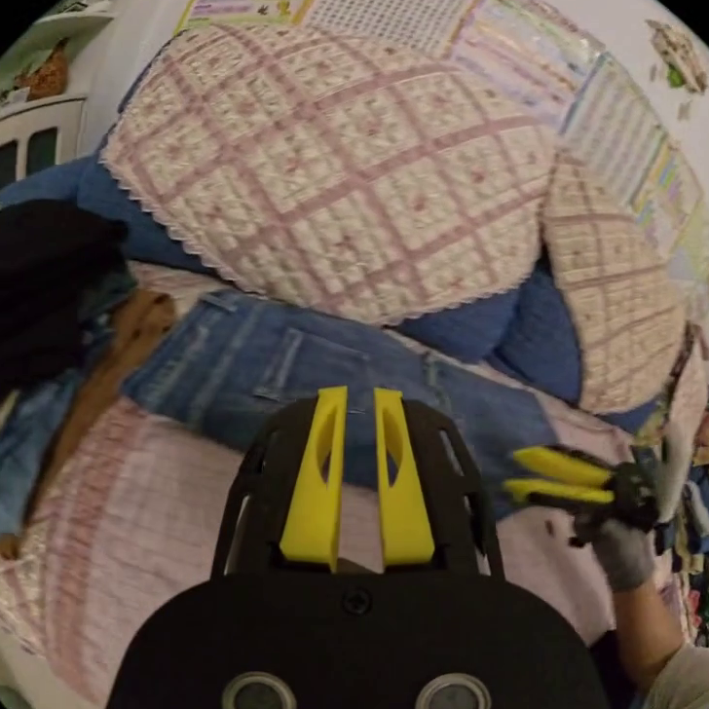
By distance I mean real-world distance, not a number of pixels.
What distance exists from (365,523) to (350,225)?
0.527m

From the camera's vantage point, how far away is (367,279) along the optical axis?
579mm

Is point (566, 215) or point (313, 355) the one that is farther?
point (566, 215)

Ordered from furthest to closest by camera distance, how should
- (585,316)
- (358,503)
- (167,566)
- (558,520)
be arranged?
(585,316) → (558,520) → (358,503) → (167,566)

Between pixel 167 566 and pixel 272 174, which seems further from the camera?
pixel 272 174

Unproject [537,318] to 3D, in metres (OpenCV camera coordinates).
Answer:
(0.544, -0.121, 0.721)

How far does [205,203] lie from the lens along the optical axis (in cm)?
47.8

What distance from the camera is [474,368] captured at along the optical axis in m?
0.778

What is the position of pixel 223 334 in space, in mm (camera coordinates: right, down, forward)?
(-238, -41, 472)

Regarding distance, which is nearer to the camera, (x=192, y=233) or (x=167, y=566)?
(x=167, y=566)

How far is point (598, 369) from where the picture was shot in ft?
2.386

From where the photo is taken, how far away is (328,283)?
57.9cm

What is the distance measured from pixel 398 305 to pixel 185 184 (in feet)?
1.760

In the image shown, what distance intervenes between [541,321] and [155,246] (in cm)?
103.4

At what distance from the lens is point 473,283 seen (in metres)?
0.613

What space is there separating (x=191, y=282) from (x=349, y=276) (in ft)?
1.162

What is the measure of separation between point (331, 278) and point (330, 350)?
0.156 meters

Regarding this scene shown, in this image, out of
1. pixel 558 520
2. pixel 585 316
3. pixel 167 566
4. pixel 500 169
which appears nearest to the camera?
pixel 167 566

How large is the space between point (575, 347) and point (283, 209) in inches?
35.17

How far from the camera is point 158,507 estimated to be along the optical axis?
243mm

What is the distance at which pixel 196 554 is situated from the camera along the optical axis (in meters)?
0.223

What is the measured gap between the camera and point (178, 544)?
0.223 m

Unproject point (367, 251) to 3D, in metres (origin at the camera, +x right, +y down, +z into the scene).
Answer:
(0.026, -0.213, 0.554)
